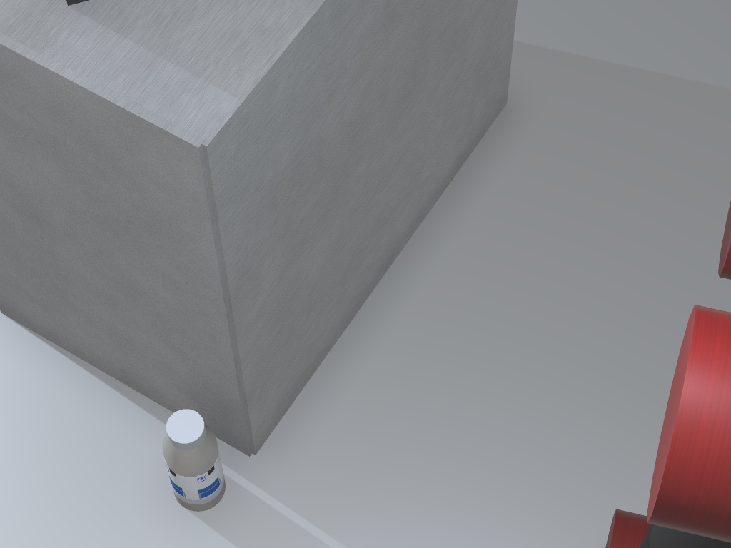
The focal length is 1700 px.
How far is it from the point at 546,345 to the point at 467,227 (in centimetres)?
14.0

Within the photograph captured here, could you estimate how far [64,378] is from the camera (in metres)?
1.497

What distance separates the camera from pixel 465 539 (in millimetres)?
1417

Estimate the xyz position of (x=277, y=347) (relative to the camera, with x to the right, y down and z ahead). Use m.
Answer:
(-0.071, 0.059, 1.371)

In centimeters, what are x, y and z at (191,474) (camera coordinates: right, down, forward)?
(-14.0, 16.1, 136.7)

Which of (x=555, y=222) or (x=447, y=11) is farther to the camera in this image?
(x=555, y=222)

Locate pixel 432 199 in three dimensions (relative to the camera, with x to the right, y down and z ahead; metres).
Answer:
(0.062, -0.069, 1.570)

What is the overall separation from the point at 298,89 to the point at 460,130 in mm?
415

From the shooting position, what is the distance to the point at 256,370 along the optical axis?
1353 mm

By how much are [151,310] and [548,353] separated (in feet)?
1.244

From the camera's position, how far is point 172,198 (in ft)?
3.735

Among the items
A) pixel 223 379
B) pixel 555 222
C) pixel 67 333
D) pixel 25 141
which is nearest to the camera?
pixel 25 141

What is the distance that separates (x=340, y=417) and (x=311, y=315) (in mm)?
112

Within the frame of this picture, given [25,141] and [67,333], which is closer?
[25,141]

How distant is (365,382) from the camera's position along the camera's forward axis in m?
1.492

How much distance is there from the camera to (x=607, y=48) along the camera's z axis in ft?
5.500

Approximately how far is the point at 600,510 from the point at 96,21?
2.000 ft

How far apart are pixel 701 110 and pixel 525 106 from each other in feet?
0.555

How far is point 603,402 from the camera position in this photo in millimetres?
1480

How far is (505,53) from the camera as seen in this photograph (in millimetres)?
1557

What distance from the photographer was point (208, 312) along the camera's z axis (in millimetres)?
1258

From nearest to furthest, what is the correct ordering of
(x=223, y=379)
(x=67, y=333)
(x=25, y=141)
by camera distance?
(x=25, y=141), (x=223, y=379), (x=67, y=333)
